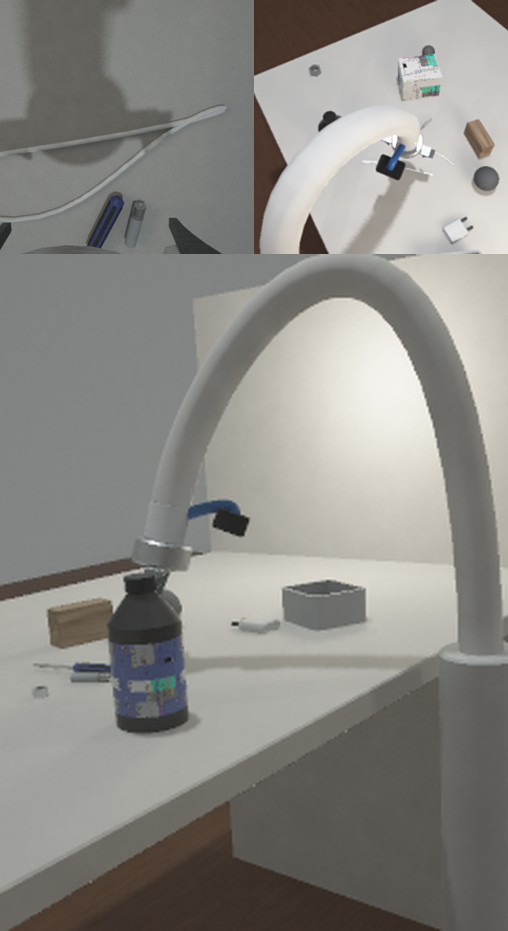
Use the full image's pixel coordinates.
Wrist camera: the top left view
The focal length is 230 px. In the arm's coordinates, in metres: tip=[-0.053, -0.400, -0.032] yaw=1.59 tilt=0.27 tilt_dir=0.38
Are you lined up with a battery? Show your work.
Battery: pixel (135, 224)
Where the gripper would land: (86, 159)
Gap right in the image ≈ 0.038 m
Gap up in the image ≈ -0.062 m
Image right, in the arm's axes = (cos(yaw), sin(yaw)) = (cos(1.59), sin(1.59)) = (-0.019, 1.000)
Image up, in the arm's axes = (-sin(yaw), cos(yaw)) = (-1.000, -0.019)
Move = gap right × image right + gap up × image up = 0.038 × (-0.019, 1.000) + (-0.062) × (-1.000, -0.019) = (0.061, 0.039) m
New position = tip + move = (-0.053, -0.400) + (0.061, 0.039) = (0.008, -0.361) m
Distance to move = √(0.061² + 0.039²) = 0.072 m
Lined up (within 0.02 m)? 0.072 ≥ 0.02, so no
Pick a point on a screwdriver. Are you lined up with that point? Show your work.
Screwdriver: pixel (106, 222)
Where the gripper would land: (86, 159)
Gap right in the image ≈ 0.013 m
Gap up in the image ≈ -0.053 m
Image right, in the arm's axes = (cos(yaw), sin(yaw)) = (cos(1.59), sin(1.59)) = (-0.019, 1.000)
Image up, in the arm's axes = (-sin(yaw), cos(yaw)) = (-1.000, -0.019)
Move = gap right × image right + gap up × image up = 0.013 × (-0.019, 1.000) + (-0.053) × (-1.000, -0.019) = (0.053, 0.014) m
New position = tip + move = (-0.053, -0.400) + (0.053, 0.014) = (0.000, -0.386) m
Distance to move = √(0.053² + 0.014²) = 0.055 m
Lined up (within 0.02 m)? 0.055 ≥ 0.02, so no
